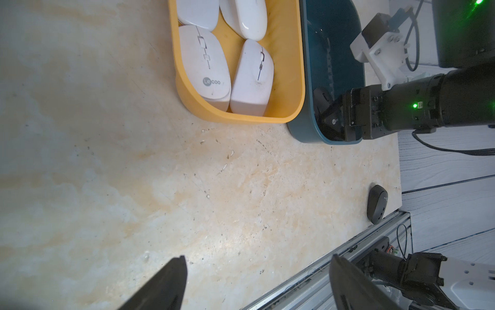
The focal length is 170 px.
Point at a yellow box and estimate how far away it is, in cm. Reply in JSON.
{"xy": [282, 40], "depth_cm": 25.0}
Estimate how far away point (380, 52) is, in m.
0.227
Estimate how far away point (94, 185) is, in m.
0.161
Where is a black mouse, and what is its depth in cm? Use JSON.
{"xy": [379, 195], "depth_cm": 45.1}
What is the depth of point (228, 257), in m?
0.235
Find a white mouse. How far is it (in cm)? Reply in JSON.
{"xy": [253, 80], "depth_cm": 23.2}
